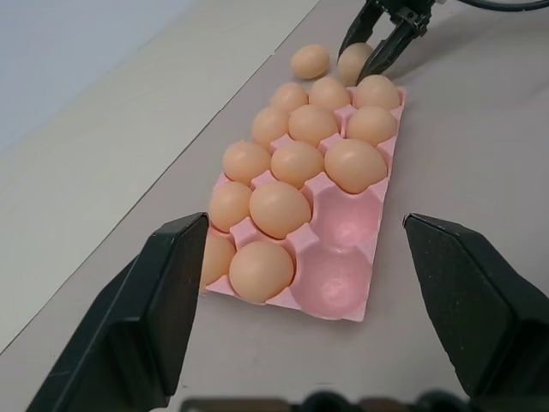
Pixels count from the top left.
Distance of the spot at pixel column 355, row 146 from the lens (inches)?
9.6 in
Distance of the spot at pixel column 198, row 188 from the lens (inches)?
13.2 in
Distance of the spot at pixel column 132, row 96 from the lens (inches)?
21.6 in
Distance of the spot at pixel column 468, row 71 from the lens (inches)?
13.1 in
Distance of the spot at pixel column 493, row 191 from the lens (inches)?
9.3 in
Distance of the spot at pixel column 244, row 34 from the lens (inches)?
22.8 in
